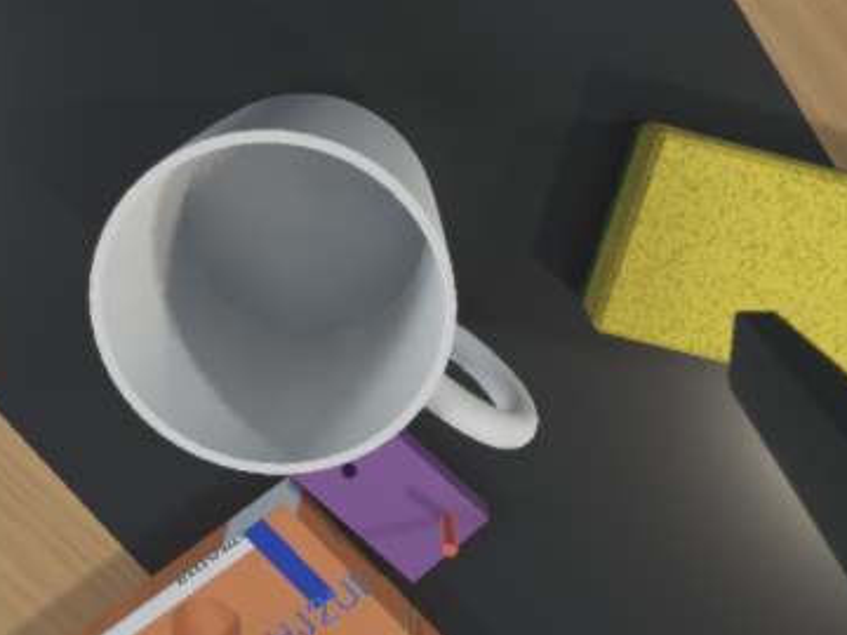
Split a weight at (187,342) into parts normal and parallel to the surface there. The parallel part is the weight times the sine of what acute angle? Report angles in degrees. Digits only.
88
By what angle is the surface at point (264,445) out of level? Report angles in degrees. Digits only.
89
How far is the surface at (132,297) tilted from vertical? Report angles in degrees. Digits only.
1
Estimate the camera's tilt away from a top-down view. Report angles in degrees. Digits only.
21
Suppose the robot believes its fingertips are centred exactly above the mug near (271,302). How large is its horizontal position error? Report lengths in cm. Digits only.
4
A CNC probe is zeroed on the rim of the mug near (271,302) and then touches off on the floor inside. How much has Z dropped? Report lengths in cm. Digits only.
8
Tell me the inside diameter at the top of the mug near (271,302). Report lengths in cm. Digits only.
8
